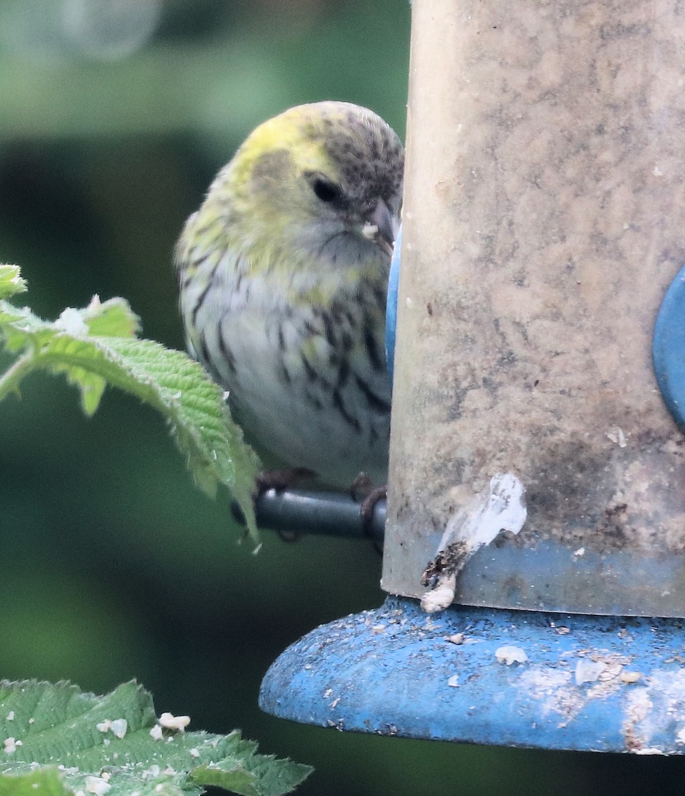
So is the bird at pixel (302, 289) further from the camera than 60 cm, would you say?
No
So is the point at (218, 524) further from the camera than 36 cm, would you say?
Yes
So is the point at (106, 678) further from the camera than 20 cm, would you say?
Yes
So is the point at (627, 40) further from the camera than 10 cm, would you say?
Yes
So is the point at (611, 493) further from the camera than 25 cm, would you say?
Yes
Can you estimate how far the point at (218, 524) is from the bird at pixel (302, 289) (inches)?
3.5 in
